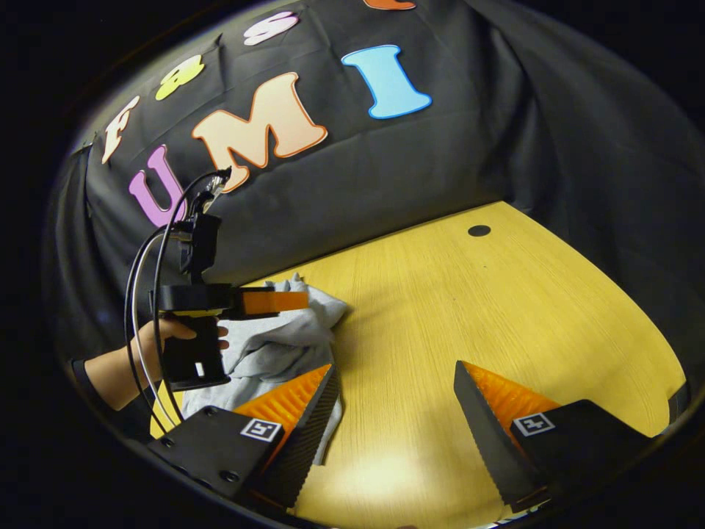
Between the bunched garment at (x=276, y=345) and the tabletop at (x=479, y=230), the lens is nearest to the bunched garment.
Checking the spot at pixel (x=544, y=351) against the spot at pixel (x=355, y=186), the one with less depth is the spot at pixel (x=544, y=351).
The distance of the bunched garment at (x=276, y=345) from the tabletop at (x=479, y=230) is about 49.4 cm.
